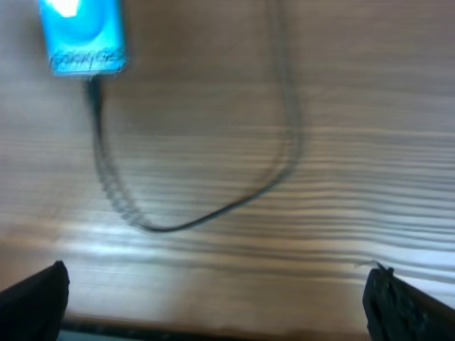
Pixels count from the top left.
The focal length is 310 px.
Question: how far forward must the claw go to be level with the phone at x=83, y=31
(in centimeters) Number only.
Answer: 20.5

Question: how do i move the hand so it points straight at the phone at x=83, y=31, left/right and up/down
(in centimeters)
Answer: left 11.2 / up 7.0

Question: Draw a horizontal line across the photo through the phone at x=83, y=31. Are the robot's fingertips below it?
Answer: yes

